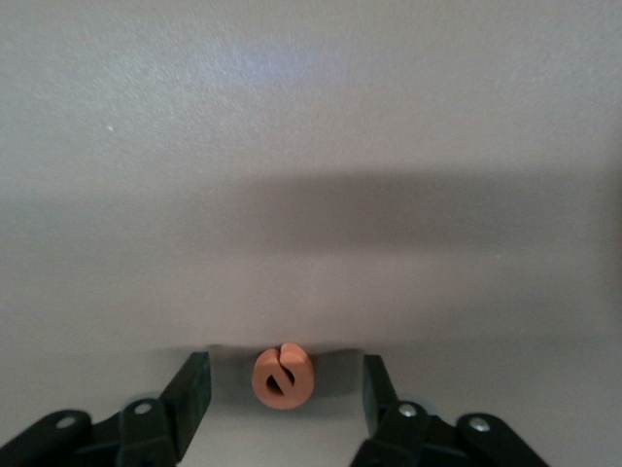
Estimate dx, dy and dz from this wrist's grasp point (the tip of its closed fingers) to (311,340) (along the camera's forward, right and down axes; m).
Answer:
(-0.006, 0.010, -0.016)

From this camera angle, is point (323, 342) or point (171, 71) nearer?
point (171, 71)

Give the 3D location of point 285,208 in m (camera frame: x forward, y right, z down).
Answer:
(0.145, -0.011, -0.010)

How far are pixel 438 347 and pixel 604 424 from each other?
0.085m

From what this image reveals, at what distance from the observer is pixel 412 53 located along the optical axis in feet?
0.431

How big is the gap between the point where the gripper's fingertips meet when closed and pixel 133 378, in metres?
0.068

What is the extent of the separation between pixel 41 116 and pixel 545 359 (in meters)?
0.223

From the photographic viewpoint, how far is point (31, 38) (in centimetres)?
13.2

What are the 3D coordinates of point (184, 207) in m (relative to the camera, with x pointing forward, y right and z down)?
(0.146, -0.050, -0.011)

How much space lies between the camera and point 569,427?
0.166 metres

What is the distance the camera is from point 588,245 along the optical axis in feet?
0.481

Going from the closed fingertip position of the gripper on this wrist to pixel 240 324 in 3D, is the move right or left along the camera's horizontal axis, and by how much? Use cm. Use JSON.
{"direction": "left", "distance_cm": 2.0}

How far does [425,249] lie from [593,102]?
0.260 feet

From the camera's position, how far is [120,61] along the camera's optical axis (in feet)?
0.438

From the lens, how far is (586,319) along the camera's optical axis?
15.4cm

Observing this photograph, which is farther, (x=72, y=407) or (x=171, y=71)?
(x=72, y=407)

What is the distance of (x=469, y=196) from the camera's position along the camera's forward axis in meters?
0.143

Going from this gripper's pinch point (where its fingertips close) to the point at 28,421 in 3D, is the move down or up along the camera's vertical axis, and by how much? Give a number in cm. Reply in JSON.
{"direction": "down", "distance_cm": 2.5}

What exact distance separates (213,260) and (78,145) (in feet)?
0.218

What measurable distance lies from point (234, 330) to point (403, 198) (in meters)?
0.087

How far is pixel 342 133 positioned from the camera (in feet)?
0.454

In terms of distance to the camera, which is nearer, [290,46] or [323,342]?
[290,46]

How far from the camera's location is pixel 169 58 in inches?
5.24

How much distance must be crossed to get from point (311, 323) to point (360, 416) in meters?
0.050

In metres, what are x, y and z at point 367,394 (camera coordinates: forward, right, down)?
(0.138, 0.020, 0.059)
